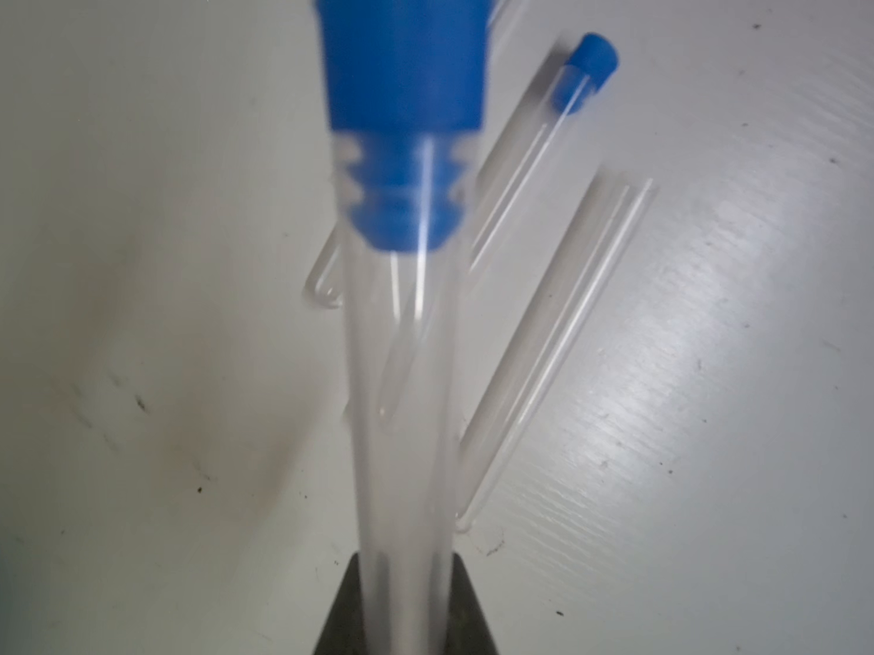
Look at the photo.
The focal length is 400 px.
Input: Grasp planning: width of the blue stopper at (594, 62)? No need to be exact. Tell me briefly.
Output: Approximately 15 millimetres.
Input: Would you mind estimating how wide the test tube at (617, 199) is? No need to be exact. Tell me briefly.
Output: Around 22 millimetres across.
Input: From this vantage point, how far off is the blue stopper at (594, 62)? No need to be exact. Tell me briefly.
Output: Approximately 137 millimetres.
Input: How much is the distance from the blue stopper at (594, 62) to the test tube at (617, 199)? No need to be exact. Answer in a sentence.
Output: It comes to 45 millimetres.
